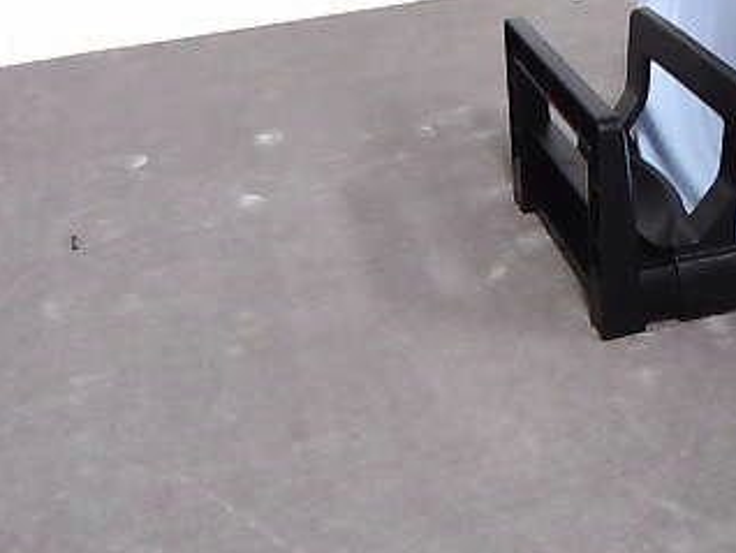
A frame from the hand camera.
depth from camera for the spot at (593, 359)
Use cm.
Around 34.5 cm
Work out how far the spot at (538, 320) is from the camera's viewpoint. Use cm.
Around 37.1 cm
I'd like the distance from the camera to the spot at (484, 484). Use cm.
Around 29.9 cm
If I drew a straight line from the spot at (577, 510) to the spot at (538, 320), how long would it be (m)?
Around 0.101 m
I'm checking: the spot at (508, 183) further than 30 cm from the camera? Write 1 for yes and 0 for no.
1
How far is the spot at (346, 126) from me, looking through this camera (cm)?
Around 55.0 cm
